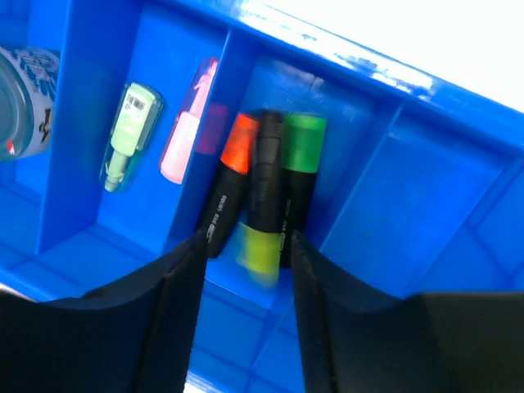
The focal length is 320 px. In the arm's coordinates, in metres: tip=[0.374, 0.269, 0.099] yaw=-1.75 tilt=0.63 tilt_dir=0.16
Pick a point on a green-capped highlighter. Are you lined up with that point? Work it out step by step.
Green-capped highlighter: pixel (304, 130)
Spot straight below the gripper: (271, 205)
Gap right in the picture ≈ 0.017 m
Gap up in the picture ≈ 0.045 m
Picture right, in the arm's axes = (cos(yaw), sin(yaw)) = (cos(-1.75), sin(-1.75)) = (-0.178, -0.984)
Picture up, in the arm's axes = (-sin(yaw), cos(yaw)) = (0.984, -0.178)
Move = gap right × picture right + gap up × picture up = 0.017 × (-0.178, -0.984) + 0.045 × (0.984, -0.178) = (0.041, -0.025) m
New position = tip + move = (0.374, 0.269) + (0.041, -0.025) = (0.415, 0.244) m
Distance to move = √(0.041² + (-0.025)²) = 0.048 m
Lined up (within 0.02 m)? 0.048 ≥ 0.02, so no
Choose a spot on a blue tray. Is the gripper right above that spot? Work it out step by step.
Blue tray: pixel (417, 209)
Spot straight below the gripper: (271, 205)
Gap right in the picture ≈ 0.089 m
Gap up in the picture ≈ -0.004 m
Picture right, in the arm's axes = (cos(yaw), sin(yaw)) = (cos(-1.75), sin(-1.75)) = (-0.178, -0.984)
Picture up, in the arm's axes = (-sin(yaw), cos(yaw)) = (0.984, -0.178)
Move = gap right × picture right + gap up × picture up = 0.089 × (-0.178, -0.984) + (-0.004) × (0.984, -0.178) = (-0.020, -0.087) m
New position = tip + move = (0.374, 0.269) + (-0.020, -0.087) = (0.354, 0.182) m
Distance to move = √((-0.020)² + (-0.087)²) = 0.089 m
Lined up (within 0.02 m)? 0.089 ≥ 0.02, so no
